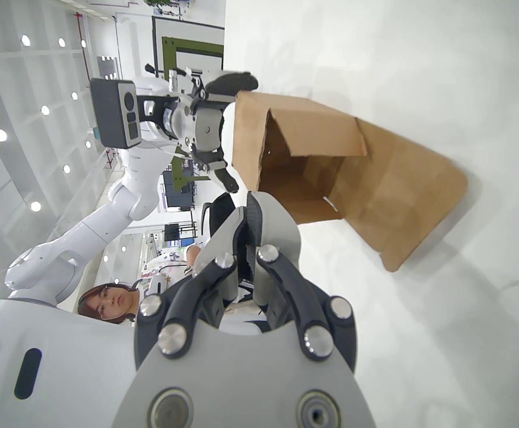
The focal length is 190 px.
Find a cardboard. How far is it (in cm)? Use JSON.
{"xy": [300, 150], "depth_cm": 13.1}
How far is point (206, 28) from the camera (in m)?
1.16
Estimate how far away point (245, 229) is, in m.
0.11
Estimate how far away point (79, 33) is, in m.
3.88
